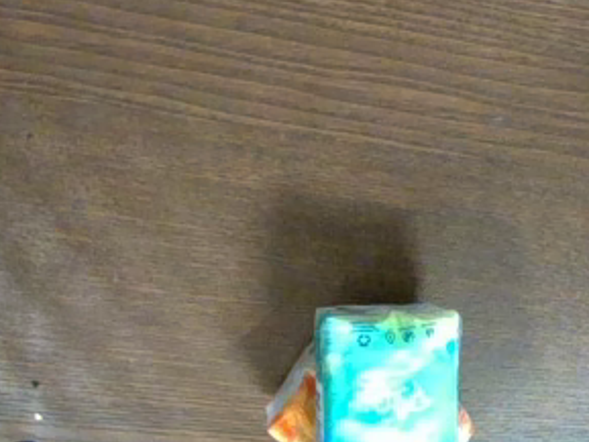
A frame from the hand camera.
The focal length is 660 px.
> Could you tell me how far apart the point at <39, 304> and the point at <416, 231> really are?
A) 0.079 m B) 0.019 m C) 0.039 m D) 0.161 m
D
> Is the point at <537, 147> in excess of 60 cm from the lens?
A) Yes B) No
B
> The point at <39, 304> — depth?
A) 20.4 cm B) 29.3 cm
B
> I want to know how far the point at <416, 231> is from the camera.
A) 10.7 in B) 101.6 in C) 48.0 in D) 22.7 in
A
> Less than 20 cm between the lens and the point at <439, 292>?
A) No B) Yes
A
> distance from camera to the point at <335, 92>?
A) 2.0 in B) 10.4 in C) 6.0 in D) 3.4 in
B
